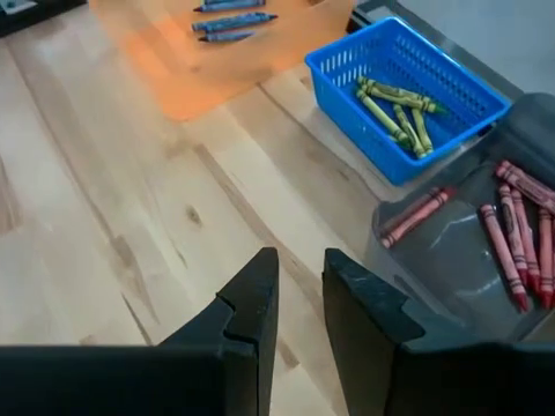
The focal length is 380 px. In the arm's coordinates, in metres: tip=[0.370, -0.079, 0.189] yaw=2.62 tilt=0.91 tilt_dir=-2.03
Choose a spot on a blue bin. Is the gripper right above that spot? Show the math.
Blue bin: pixel (472, 86)
Going straight down, the gripper lands at: (308, 368)
Offset right in the image ~ 0.156 m
Offset up in the image ~ 0.224 m
Image right, in the arm's axes = (cos(yaw), sin(yaw)) = (cos(2.62), sin(2.62)) = (-0.867, 0.498)
Image up, in the arm's axes = (-sin(yaw), cos(yaw)) = (-0.498, -0.867)
Move = offset right * image right + offset up * image up = 0.156 * (-0.867, 0.498) + 0.224 * (-0.498, -0.867) = (-0.247, -0.117) m
New position = tip + move = (0.370, -0.079) + (-0.247, -0.117) = (0.123, -0.196) m
Distance to move = sqrt((-0.247)**2 + (-0.117)**2) = 0.273 m
Lined up (within 0.02 m)? 0.273 >= 0.02, so no
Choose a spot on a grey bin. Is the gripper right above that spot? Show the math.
Grey bin: pixel (552, 150)
Going straight down, the gripper lands at: (308, 368)
Offset right in the image ~ 0.204 m
Offset up in the image ~ 0.154 m
Image right, in the arm's axes = (cos(yaw), sin(yaw)) = (cos(2.62), sin(2.62)) = (-0.867, 0.498)
Image up, in the arm's axes = (-sin(yaw), cos(yaw)) = (-0.498, -0.867)
Move = offset right * image right + offset up * image up = 0.204 * (-0.867, 0.498) + 0.154 * (-0.498, -0.867) = (-0.254, -0.032) m
New position = tip + move = (0.370, -0.079) + (-0.254, -0.032) = (0.116, -0.111) m
Distance to move = sqrt((-0.254)**2 + (-0.032)**2) = 0.256 m
Lined up (within 0.02 m)? 0.256 >= 0.02, so no
